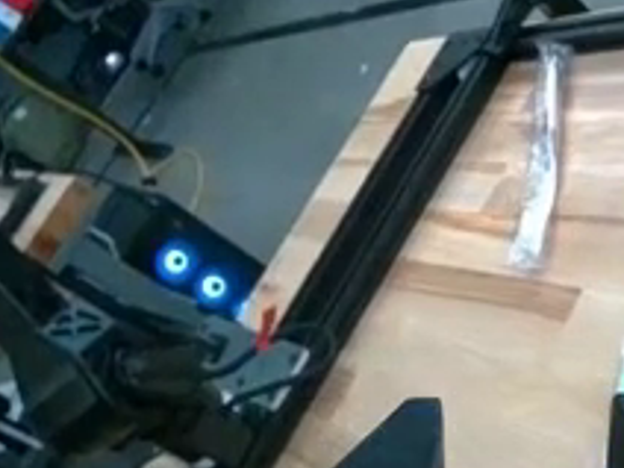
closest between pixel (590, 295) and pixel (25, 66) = pixel (590, 295)
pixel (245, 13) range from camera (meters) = 4.83
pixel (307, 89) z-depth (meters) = 3.61
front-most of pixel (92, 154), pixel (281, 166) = pixel (281, 166)
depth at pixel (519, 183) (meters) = 0.65
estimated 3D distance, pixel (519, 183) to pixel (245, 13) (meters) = 4.33
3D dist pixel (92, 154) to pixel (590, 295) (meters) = 4.42
